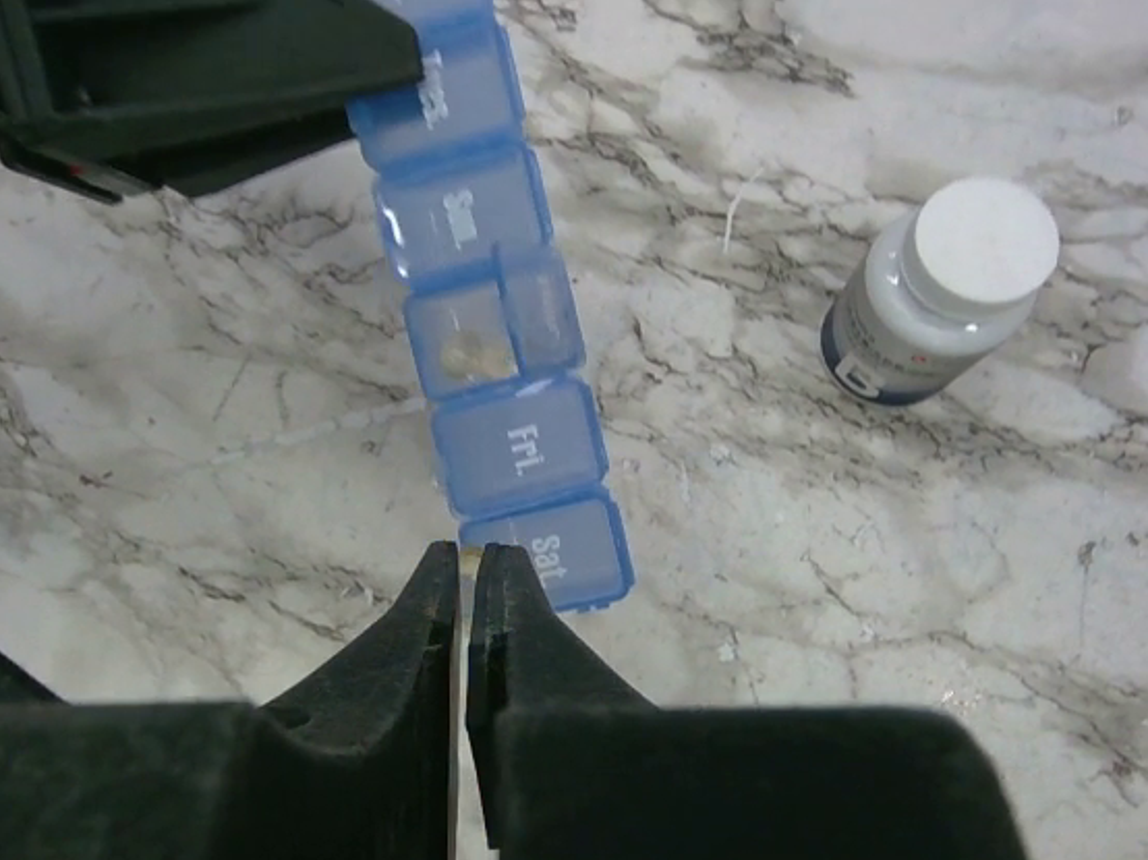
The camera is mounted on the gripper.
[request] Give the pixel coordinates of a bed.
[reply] This image doesn't seem to have a bed in it.
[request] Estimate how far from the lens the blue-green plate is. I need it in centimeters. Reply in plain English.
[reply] I don't see any blue-green plate in this image.
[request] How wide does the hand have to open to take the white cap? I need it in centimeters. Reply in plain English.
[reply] A grasp on the white cap requires a jaw opening of about 4.1 centimeters.
